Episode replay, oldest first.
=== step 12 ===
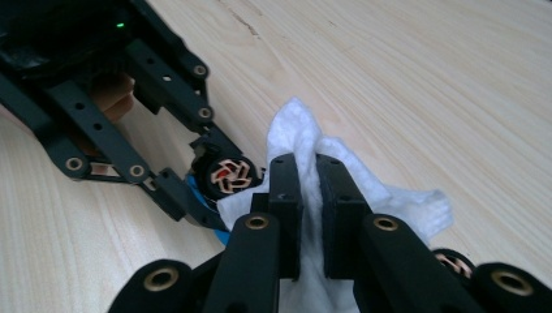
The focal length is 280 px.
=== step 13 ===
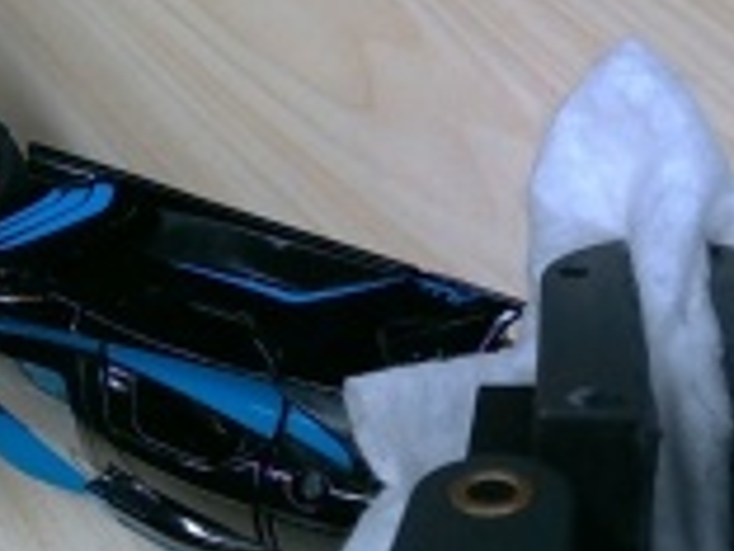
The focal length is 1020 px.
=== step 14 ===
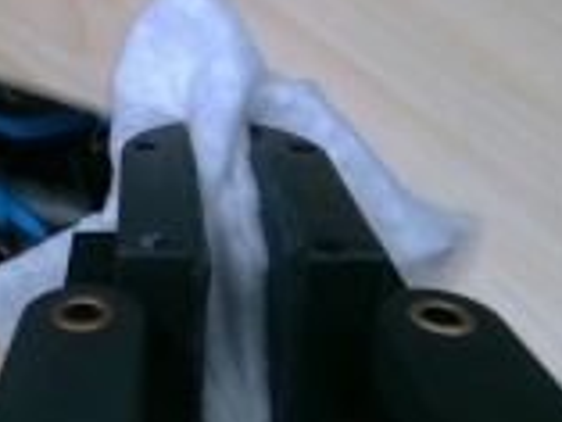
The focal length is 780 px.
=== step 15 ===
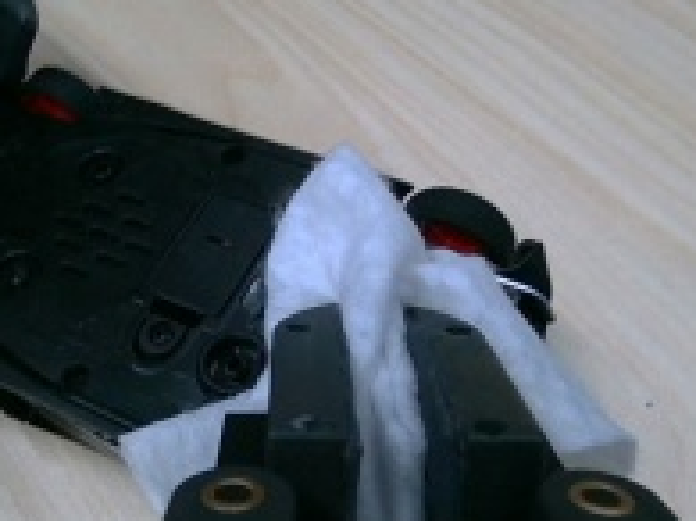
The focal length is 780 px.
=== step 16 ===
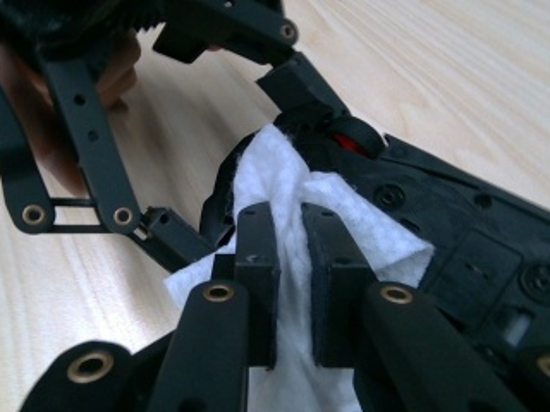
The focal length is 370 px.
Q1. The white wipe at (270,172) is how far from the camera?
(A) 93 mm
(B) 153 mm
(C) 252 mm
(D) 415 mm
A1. (A)

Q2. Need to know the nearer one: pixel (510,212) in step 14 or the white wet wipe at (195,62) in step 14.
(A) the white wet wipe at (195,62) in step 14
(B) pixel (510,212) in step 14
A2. (A)

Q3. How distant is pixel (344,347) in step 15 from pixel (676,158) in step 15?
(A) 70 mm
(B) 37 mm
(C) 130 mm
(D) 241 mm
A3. (C)

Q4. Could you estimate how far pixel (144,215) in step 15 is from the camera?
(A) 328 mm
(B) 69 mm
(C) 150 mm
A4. (C)

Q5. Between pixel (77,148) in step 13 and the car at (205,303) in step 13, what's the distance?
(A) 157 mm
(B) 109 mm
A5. (B)

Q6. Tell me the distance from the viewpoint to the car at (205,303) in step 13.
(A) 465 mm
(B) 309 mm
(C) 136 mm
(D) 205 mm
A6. (C)

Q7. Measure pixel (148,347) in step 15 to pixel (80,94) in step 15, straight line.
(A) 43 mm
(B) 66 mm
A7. (B)

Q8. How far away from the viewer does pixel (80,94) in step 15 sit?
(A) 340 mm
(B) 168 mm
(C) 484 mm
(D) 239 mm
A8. (B)

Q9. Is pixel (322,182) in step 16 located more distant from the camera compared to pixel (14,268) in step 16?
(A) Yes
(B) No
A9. (B)

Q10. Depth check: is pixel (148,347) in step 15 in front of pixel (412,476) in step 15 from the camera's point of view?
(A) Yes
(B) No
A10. (B)

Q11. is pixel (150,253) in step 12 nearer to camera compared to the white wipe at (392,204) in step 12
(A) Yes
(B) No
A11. (B)

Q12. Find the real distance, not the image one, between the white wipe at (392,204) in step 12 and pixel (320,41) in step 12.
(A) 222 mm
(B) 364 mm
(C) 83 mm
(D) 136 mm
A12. (A)

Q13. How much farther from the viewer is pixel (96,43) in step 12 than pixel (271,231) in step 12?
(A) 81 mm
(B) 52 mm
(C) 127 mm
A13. (B)

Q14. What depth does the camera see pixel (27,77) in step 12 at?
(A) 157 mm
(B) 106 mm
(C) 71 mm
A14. (B)

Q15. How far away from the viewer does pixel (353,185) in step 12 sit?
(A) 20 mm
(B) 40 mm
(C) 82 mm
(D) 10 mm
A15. (C)

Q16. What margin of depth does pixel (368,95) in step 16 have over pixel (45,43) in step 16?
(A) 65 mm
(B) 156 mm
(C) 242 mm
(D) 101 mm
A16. (D)

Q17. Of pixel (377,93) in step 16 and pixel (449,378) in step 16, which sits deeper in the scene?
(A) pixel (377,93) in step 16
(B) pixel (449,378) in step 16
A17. (A)

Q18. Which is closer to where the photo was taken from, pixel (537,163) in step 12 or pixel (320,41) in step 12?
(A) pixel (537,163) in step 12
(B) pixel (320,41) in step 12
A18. (A)

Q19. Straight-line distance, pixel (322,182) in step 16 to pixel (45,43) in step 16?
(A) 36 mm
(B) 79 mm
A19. (B)

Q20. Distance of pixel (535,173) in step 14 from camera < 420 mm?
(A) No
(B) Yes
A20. (B)

